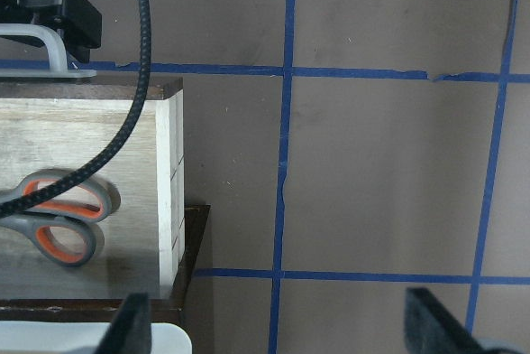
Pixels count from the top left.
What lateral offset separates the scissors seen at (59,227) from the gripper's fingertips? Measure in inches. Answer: 6.7 left
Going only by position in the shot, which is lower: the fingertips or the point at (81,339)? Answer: the point at (81,339)
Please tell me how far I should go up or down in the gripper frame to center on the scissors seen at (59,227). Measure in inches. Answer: 1.2 down
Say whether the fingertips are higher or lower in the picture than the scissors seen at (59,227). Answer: lower
